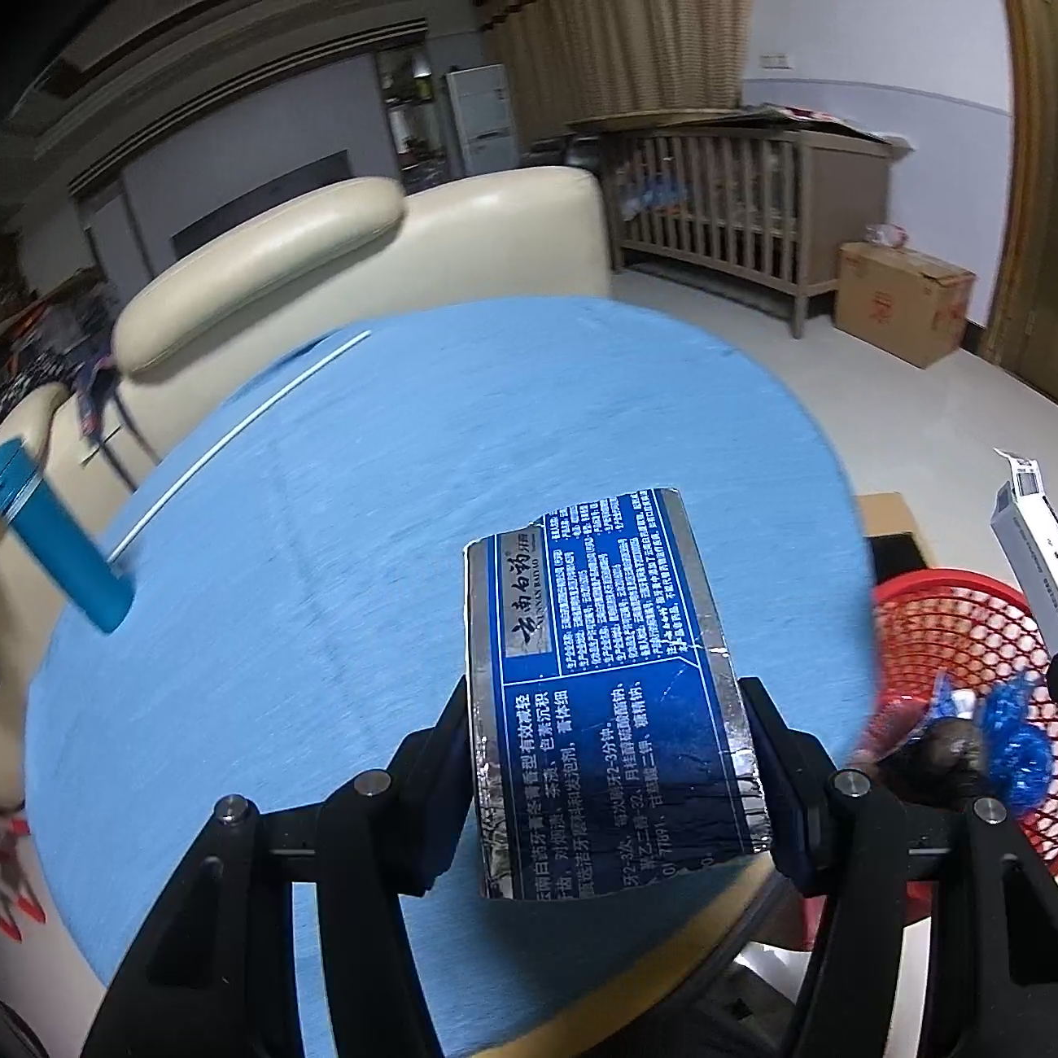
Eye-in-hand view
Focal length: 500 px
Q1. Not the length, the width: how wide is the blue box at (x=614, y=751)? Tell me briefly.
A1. About 2.0 inches across.

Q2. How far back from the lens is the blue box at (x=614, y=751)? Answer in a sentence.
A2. The depth is 3.3 inches.

